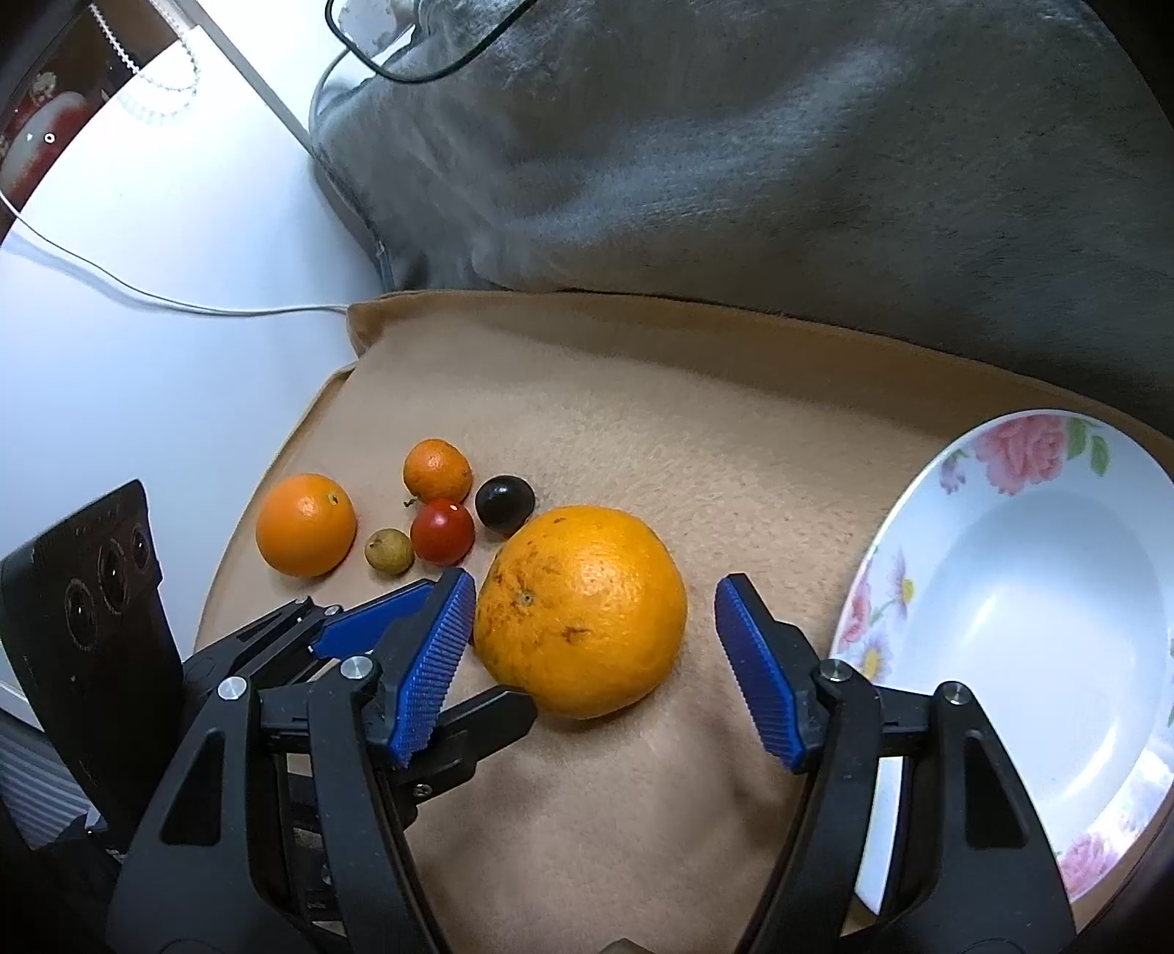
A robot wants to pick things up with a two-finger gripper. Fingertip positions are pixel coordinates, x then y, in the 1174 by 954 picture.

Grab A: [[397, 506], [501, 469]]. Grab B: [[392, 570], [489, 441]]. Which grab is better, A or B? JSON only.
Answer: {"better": "A", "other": "blocked"}

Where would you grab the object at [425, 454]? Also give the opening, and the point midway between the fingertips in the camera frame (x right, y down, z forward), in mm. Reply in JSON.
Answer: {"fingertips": [[429, 588], [450, 437]], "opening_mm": 87, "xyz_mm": [-78, 22, 225]}

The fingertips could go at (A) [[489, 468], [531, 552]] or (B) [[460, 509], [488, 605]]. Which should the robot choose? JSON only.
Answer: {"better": "A", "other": "misses"}

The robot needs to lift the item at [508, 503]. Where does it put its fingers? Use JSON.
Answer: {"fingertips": [[490, 467], [532, 551]]}

